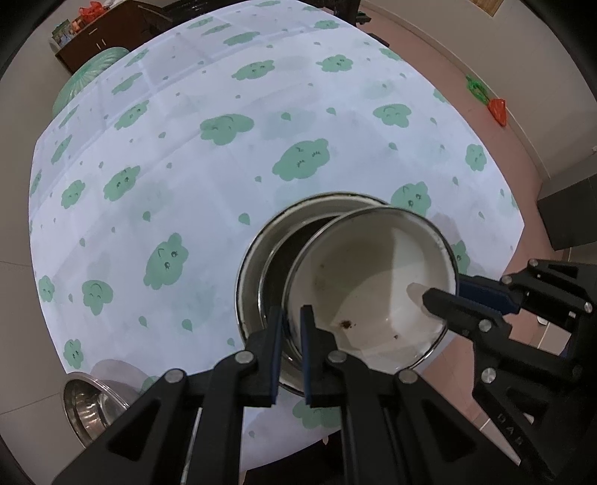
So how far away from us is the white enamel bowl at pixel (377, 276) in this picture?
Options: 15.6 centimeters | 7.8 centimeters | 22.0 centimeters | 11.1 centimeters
15.6 centimeters
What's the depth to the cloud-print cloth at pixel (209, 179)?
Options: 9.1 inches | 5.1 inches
9.1 inches
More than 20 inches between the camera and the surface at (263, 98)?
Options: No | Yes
No
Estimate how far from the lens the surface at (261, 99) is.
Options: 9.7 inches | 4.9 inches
9.7 inches
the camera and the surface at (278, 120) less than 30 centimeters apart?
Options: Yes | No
Yes
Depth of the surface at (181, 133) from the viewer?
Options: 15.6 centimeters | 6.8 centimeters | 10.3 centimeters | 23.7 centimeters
23.7 centimeters
